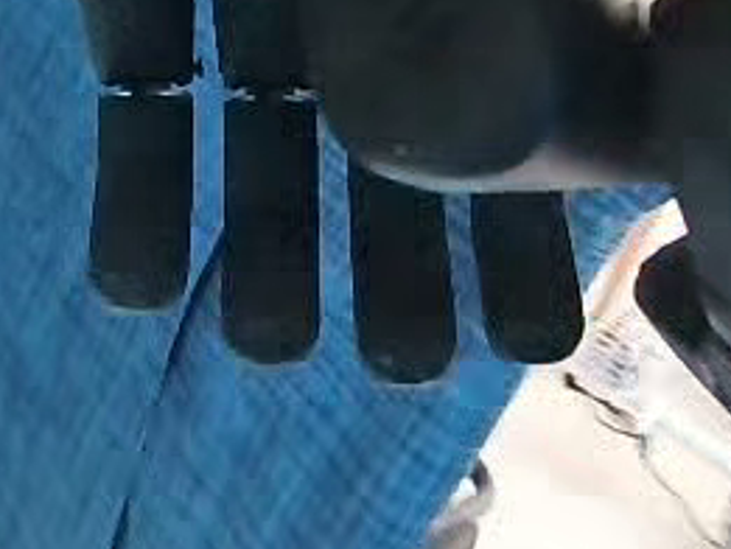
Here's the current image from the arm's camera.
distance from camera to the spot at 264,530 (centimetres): 28.3
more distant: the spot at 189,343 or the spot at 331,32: spot at 189,343
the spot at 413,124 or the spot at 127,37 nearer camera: spot at 413,124
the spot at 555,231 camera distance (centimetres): 13.5
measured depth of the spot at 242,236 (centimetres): 13.0
